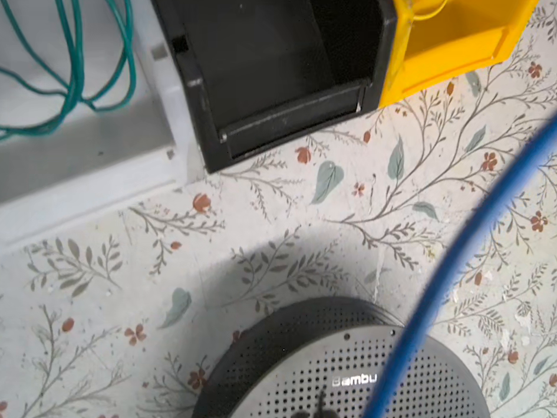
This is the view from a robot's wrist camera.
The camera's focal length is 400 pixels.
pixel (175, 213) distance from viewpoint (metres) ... 0.265
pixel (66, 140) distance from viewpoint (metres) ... 0.244
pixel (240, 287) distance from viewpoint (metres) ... 0.278
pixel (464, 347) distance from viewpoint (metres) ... 0.328
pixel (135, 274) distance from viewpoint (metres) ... 0.261
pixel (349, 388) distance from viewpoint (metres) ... 0.229
